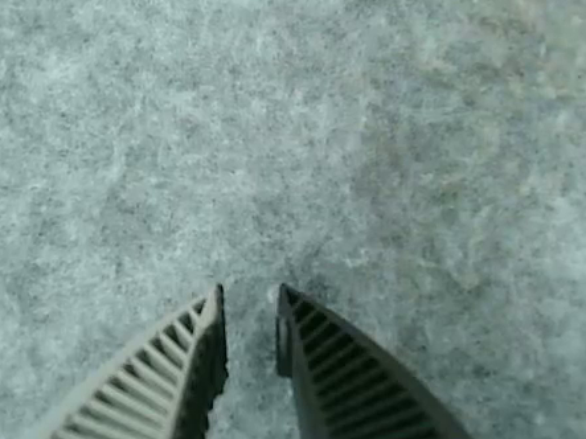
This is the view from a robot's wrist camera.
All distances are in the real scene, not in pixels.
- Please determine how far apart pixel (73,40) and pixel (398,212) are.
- 9 cm
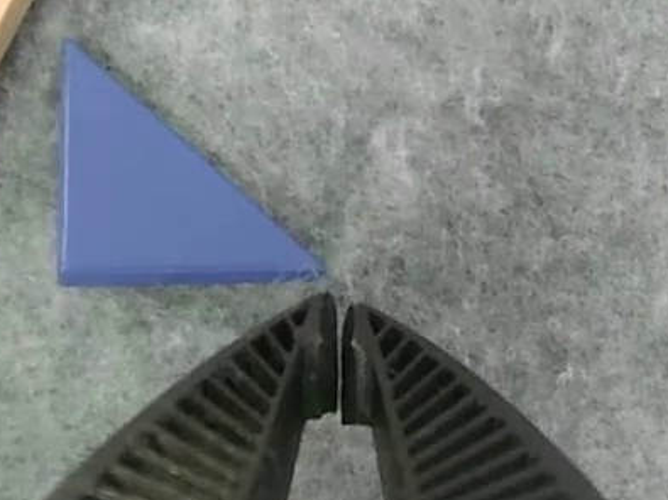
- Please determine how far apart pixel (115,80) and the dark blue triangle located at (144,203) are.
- 3 cm
